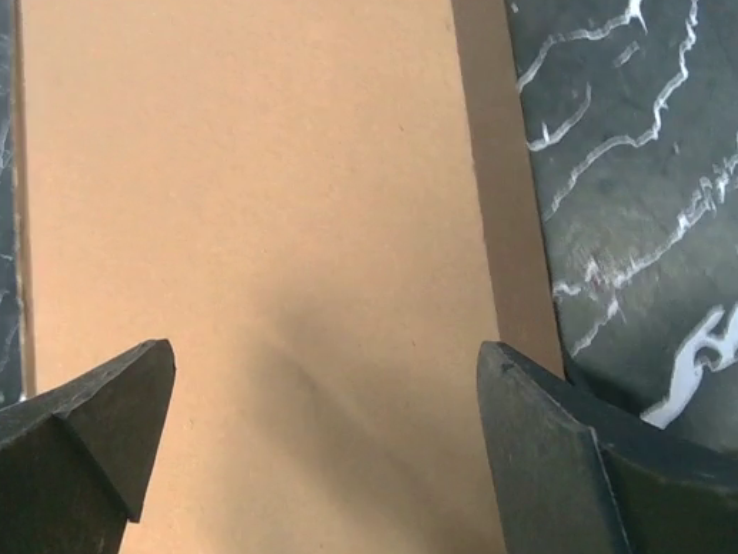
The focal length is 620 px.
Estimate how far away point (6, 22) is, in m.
0.365
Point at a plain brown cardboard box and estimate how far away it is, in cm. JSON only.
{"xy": [274, 176], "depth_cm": 19.5}
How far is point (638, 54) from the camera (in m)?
0.199
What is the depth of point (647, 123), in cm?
19.6
